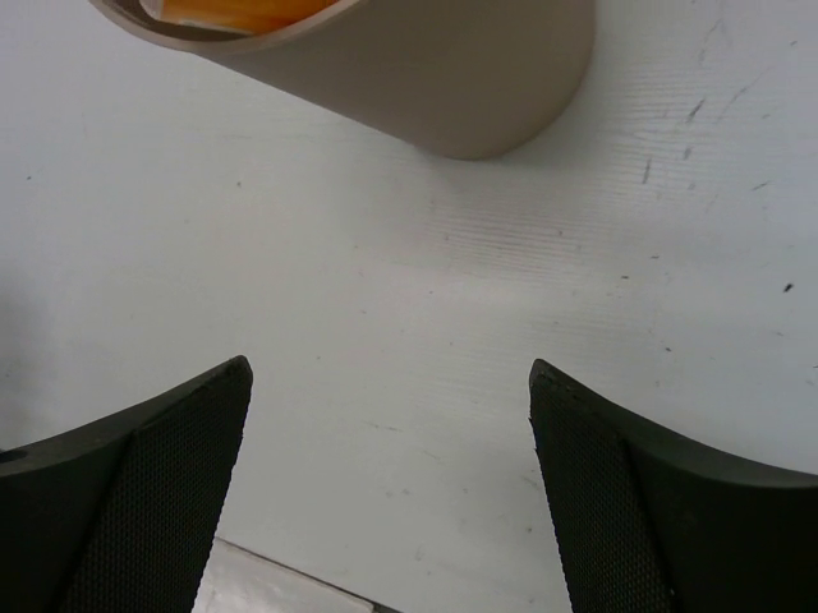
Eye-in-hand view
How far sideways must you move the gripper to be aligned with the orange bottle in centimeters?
Left by 5.3 centimeters.
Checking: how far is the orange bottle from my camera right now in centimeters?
16.5 centimeters.
